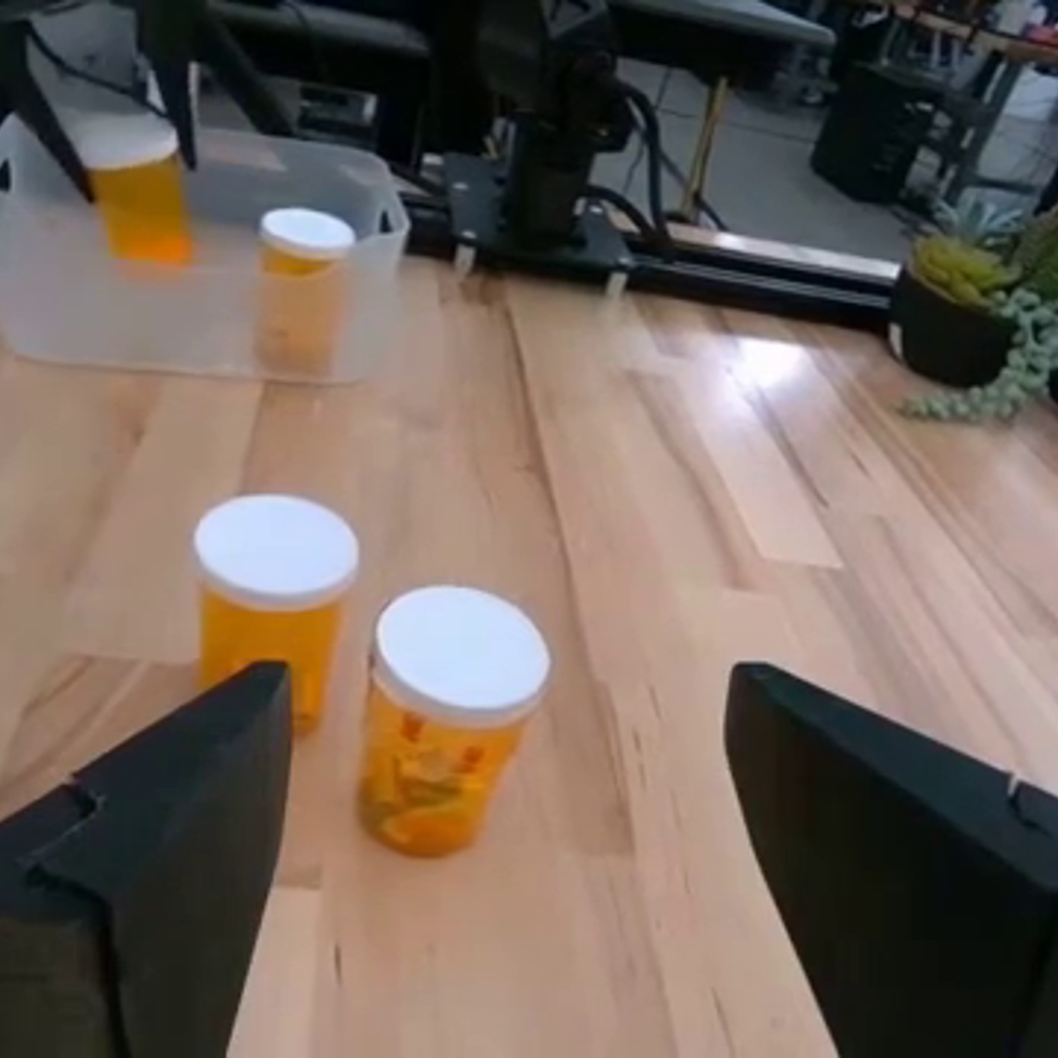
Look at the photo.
### Reading the photo as a north-up map, which of the orange medicine bottle located at <459, 650> or the small white cap located at <304, 233> would you reach first when walking in from its northern edge?
a. the small white cap
b. the orange medicine bottle
a

### In pixel coordinates where y counts downward from the top row, which of the orange medicine bottle located at <459, 650> or the small white cap located at <304, 233> has the larger y value?
a. the orange medicine bottle
b. the small white cap
a

### To keep the small white cap located at <304, 233> in the shot while discarding one half, right or left, which half goes?
a. left
b. right
b

